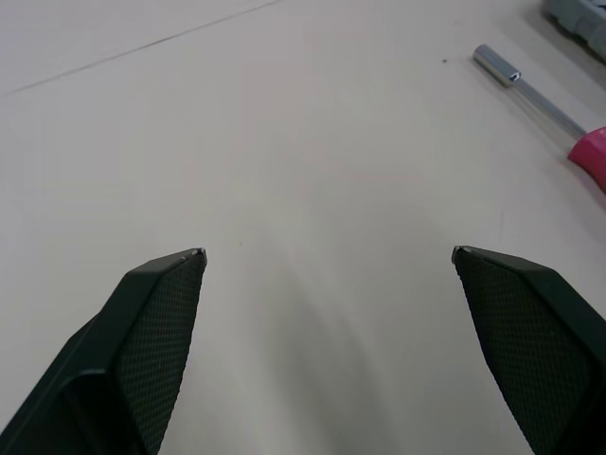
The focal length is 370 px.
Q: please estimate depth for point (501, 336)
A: 7.9 cm
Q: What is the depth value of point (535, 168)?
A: 18.6 cm
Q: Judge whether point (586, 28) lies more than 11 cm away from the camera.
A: Yep
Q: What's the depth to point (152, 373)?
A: 6.7 cm
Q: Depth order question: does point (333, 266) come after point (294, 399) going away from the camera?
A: Yep
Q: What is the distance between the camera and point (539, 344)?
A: 6.6 cm
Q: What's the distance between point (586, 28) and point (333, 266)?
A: 21.5 cm
